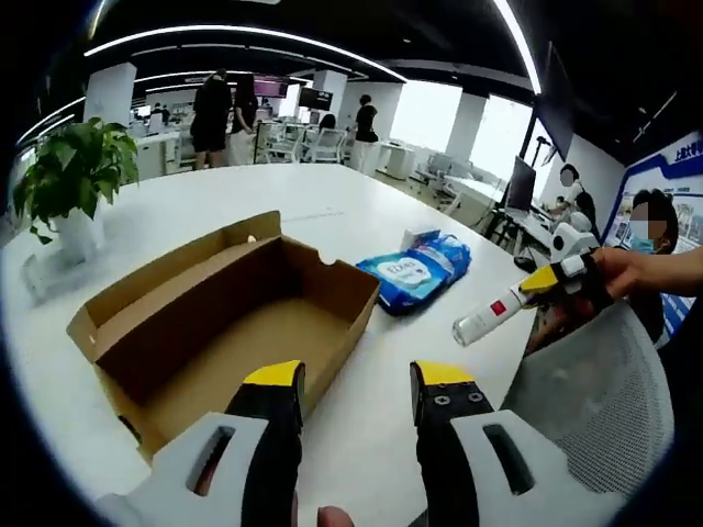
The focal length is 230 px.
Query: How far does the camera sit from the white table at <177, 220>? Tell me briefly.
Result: The camera sees the white table at <177, 220> at a depth of 16.8 in.
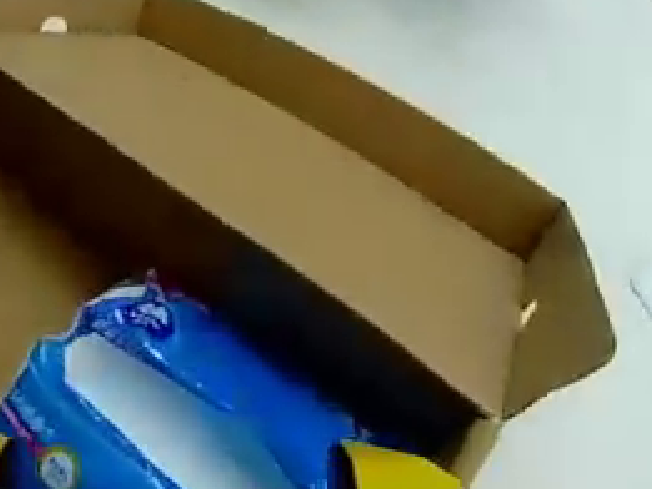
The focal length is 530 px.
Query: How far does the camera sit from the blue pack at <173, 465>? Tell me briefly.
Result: The camera sees the blue pack at <173, 465> at a depth of 5.6 in.
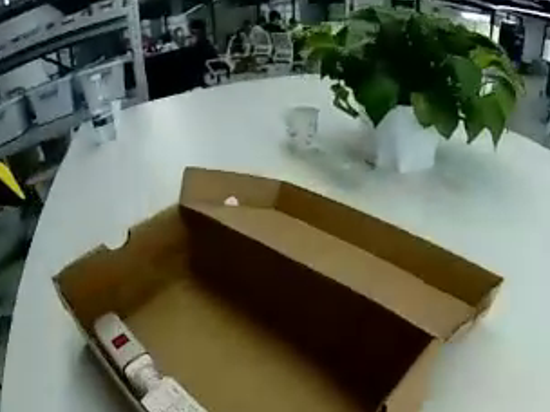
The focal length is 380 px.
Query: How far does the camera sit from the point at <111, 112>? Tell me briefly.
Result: The camera sees the point at <111, 112> at a depth of 39.8 in.
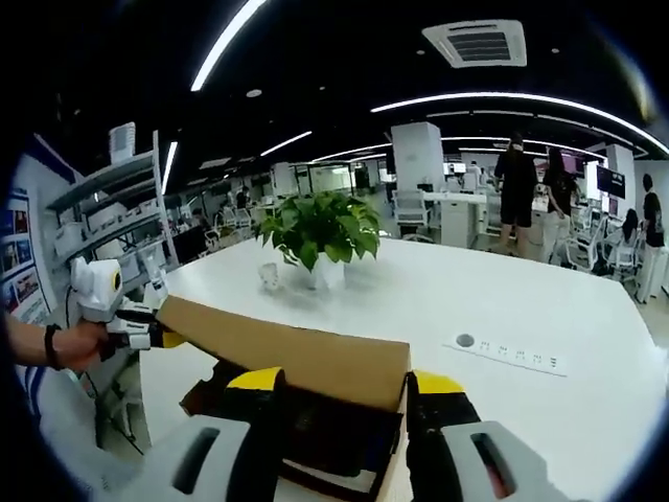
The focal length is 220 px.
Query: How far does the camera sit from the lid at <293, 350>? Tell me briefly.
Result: The camera sees the lid at <293, 350> at a depth of 4.8 in.
